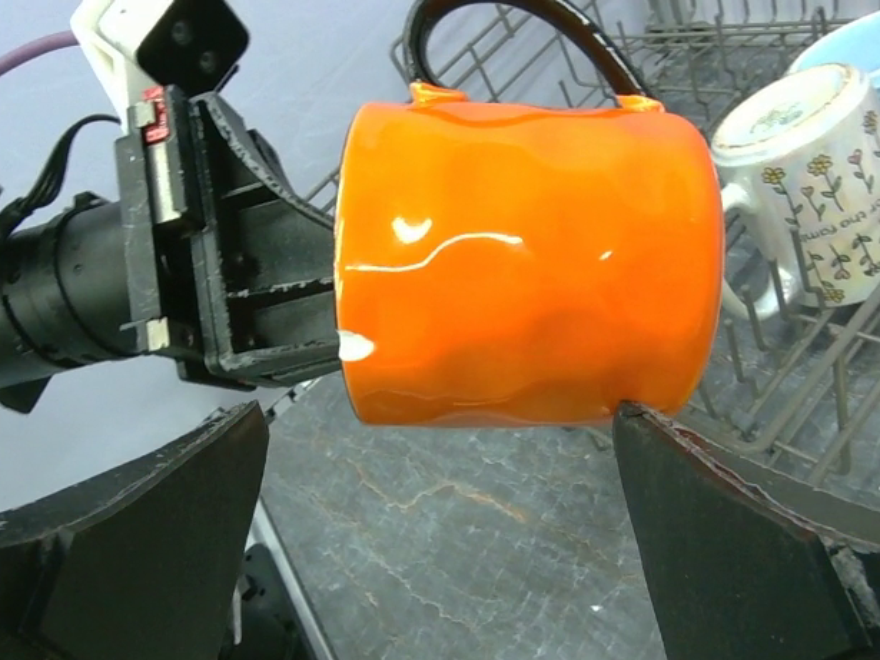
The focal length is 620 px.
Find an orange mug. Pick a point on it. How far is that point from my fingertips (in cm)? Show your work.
Where the fingertips would meet: pixel (438, 415), depth: about 15.0 cm
Orange mug: pixel (530, 228), depth: about 13.2 cm
Forward = object depth - fingertip depth = 13.2 - 15.0 = -1.8 cm
Right of the fingertips: about 2.0 cm
Down from the fingertips: about -4.2 cm
Distance = sqrt(forward^2 + right^2 + down^2) = sqrt((-1.8)^2 + 2.0^2 + (-4.2)^2) = 5.0 cm
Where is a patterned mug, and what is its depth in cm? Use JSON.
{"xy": [820, 189], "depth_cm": 33.1}
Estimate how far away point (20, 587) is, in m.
0.064
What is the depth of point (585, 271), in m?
0.133
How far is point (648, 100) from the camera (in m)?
0.157
